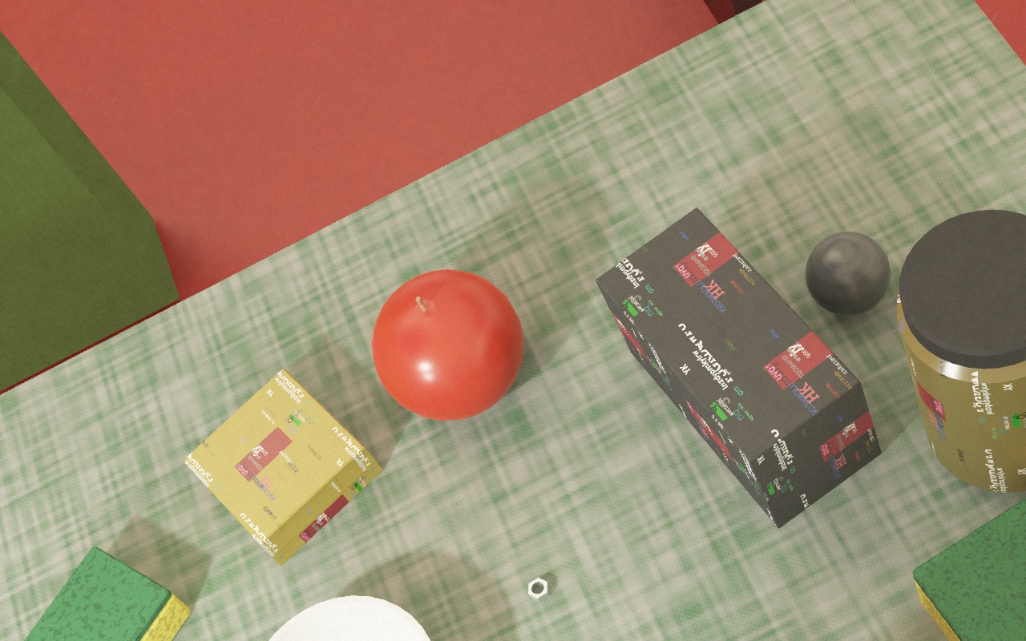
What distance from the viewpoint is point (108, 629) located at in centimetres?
95.3

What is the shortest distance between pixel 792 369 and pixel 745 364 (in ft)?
0.07

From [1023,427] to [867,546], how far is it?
106mm

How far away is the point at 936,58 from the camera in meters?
1.02

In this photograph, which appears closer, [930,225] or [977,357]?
[977,357]

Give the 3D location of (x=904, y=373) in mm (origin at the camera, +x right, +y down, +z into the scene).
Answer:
(195, 27, 926)

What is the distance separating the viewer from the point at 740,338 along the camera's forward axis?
2.880 ft

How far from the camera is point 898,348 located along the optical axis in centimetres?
93.5

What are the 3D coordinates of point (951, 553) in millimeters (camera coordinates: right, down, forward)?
(197, 105, 834)

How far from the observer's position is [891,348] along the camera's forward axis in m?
0.94

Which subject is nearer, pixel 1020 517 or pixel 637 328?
pixel 1020 517

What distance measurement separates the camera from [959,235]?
2.636ft

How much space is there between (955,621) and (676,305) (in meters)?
0.20

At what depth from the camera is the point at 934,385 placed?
810 millimetres

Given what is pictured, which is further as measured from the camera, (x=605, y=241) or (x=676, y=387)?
(x=605, y=241)

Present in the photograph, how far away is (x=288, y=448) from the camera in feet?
3.21

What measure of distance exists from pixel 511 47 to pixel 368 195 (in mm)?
242

